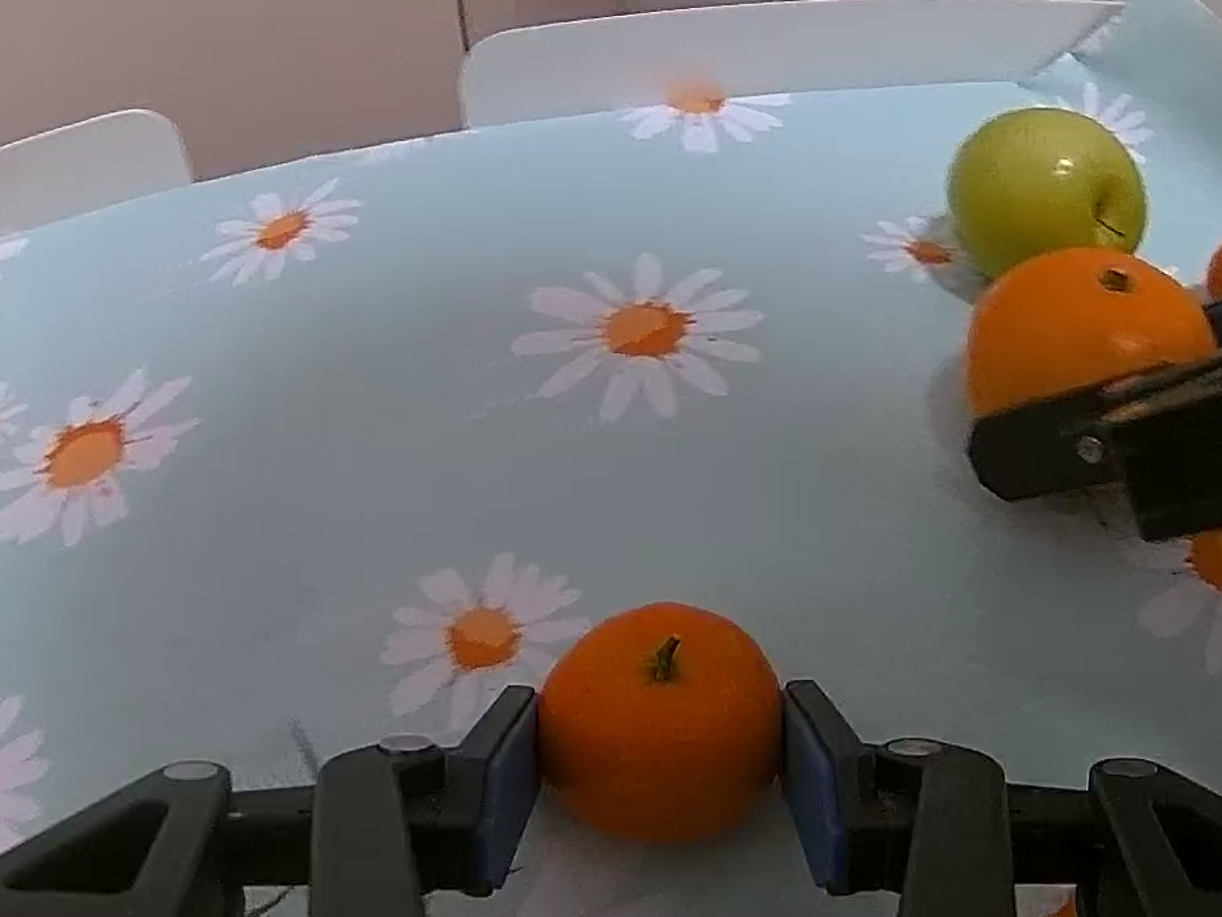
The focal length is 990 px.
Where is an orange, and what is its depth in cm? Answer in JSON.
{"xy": [657, 717], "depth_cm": 13.3}
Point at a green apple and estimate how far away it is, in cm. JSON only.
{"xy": [1038, 182], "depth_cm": 23.0}
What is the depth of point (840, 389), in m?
0.236
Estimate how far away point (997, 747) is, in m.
0.168
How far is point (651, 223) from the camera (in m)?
0.289
